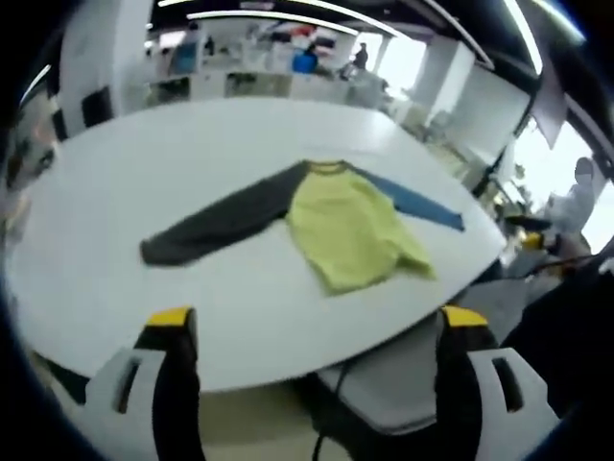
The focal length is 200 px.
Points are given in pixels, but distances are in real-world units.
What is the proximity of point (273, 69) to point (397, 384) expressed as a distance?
2.74 meters

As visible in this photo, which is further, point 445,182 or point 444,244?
point 445,182

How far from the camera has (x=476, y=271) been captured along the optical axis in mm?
445

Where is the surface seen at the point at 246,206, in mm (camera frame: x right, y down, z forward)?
(-144, -42, 410)

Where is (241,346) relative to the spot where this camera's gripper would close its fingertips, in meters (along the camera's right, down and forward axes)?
(-0.103, 0.121, 0.117)

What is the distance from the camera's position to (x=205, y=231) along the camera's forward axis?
1.130 feet

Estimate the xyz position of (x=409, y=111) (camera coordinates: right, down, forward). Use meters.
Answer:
(1.739, -2.105, 3.053)

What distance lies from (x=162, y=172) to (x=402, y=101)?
3.29m

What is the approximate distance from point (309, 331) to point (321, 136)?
663mm

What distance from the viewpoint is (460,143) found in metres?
3.51

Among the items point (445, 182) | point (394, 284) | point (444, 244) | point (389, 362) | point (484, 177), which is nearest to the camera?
point (389, 362)

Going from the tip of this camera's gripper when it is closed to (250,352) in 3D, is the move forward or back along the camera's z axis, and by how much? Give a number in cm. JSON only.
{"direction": "forward", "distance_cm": 11.5}

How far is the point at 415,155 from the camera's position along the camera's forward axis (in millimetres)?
865

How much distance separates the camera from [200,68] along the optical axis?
141.1 centimetres

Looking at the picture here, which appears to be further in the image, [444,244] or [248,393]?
[444,244]

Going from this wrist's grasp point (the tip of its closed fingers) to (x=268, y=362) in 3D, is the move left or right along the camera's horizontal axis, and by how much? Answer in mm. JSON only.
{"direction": "left", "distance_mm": 63}

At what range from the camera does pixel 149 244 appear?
0.945 ft

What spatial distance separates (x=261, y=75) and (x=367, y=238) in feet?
15.40

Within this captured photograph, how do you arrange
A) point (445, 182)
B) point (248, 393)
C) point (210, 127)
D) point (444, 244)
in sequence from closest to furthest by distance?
point (248, 393)
point (444, 244)
point (210, 127)
point (445, 182)

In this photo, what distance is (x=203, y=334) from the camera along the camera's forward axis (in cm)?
23.5

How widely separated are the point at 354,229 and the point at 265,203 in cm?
20.1

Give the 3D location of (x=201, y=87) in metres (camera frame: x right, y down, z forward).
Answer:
(-1.230, -1.503, 1.589)

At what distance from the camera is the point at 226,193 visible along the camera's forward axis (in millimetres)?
424

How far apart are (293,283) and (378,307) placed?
15.8 centimetres

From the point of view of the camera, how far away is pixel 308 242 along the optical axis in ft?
1.27

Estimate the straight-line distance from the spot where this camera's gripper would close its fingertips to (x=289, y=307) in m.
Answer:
0.20
